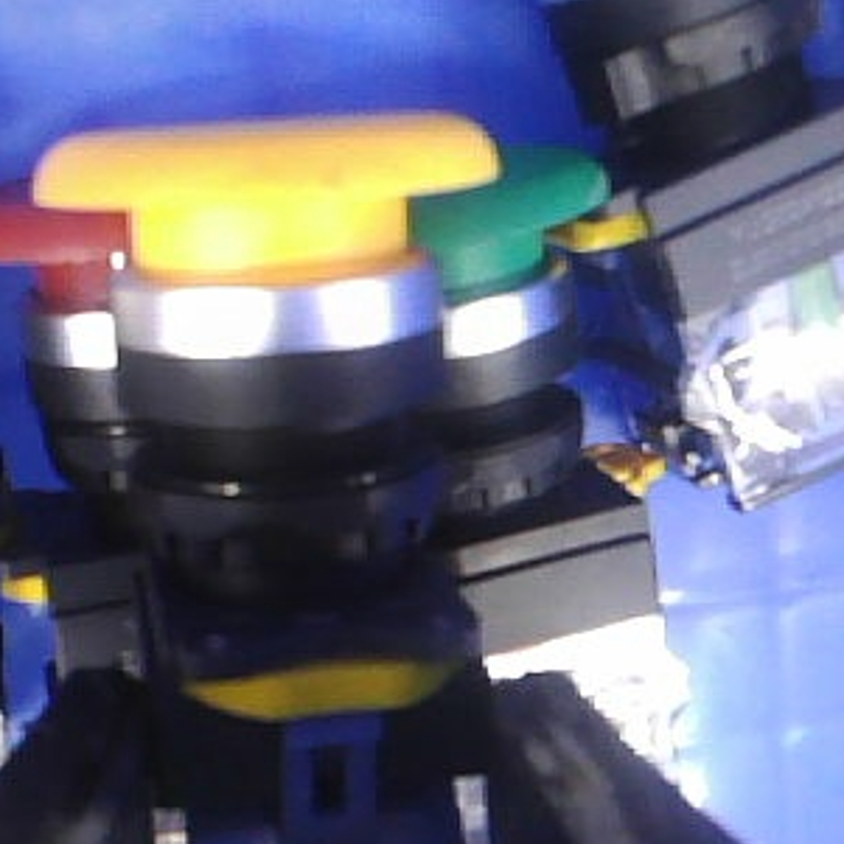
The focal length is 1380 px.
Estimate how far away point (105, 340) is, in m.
0.12
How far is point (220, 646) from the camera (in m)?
0.11
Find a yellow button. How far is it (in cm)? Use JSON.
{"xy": [267, 200], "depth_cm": 10.5}
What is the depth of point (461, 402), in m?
0.14
